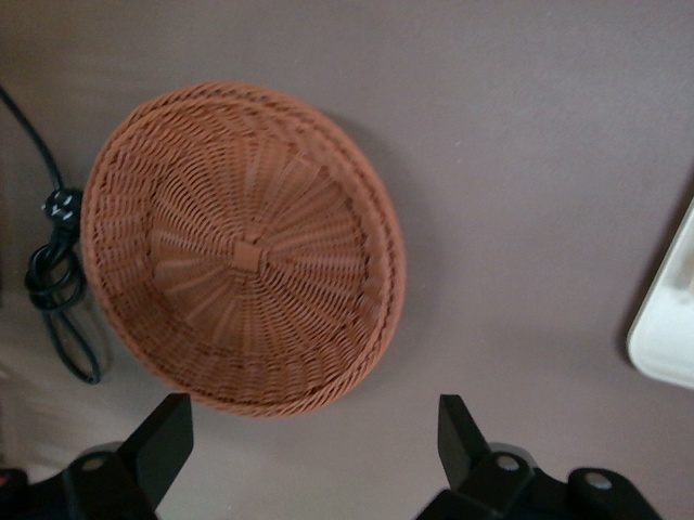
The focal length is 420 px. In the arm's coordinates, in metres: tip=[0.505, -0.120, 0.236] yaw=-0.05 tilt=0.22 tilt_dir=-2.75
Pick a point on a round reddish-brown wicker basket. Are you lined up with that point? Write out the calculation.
Round reddish-brown wicker basket: pixel (244, 254)
Spot straight below the gripper: (378, 272)
Gap right in the picture ≈ -0.130 m
Gap up in the picture ≈ 0.003 m
Picture right, in the arm's axes = (cos(yaw), sin(yaw)) = (cos(-0.05), sin(-0.05)) = (0.999, -0.050)
Picture up, in the arm's axes = (-sin(yaw), cos(yaw)) = (0.050, 0.999)
Move = gap right × picture right + gap up × picture up = -0.130 × (0.999, -0.050) + 0.003 × (0.050, 0.999) = (-0.130, 0.009) m
Goal = tip + move = (0.505, -0.120) + (-0.130, 0.009) = (0.375, -0.111) m
Length of the move = √((-0.130)² + 0.009²) = 0.130 m
Lined up (within 0.02 m)? 0.130 ≥ 0.02, so no
